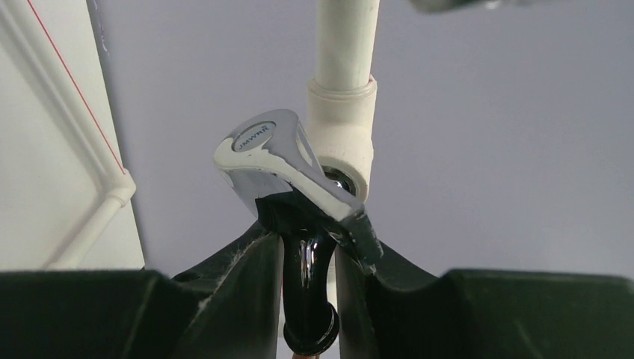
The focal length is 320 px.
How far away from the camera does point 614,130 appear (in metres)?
0.487

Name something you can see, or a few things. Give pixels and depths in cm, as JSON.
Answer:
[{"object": "white tee", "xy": [342, 119], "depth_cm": 15.1}, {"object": "chrome faucet", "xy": [265, 146], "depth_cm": 10.2}]

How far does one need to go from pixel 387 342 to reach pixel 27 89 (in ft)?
1.696

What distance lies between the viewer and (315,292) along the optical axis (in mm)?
111

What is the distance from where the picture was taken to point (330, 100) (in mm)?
147

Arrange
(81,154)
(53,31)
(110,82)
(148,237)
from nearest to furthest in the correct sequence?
(53,31), (81,154), (110,82), (148,237)

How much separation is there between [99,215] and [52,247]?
3.03 inches

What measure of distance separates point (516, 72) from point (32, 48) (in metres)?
0.649

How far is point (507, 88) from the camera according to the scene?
0.479 metres

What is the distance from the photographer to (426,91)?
0.493 meters

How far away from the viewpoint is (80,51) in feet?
1.556

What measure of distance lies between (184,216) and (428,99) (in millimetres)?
490

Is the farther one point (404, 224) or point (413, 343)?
point (404, 224)

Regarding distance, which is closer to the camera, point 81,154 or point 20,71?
point 20,71

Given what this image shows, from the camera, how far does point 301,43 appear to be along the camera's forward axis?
48.0 cm

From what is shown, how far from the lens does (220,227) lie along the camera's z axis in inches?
24.74

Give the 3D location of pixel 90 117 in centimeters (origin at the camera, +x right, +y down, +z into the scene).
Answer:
(-34.6, -9.3, 49.2)

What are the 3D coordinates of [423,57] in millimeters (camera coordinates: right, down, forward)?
(161, -178, 473)
